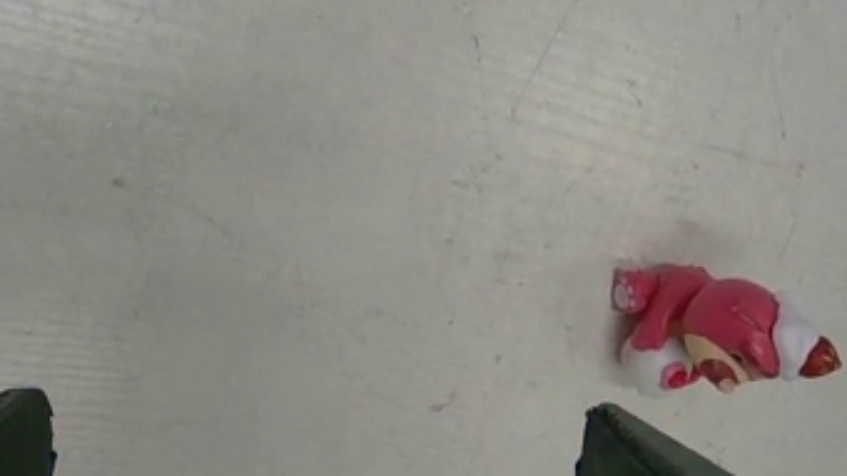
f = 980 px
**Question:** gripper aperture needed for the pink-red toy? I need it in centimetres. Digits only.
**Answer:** 3.5

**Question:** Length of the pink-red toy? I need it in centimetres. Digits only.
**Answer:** 5.5

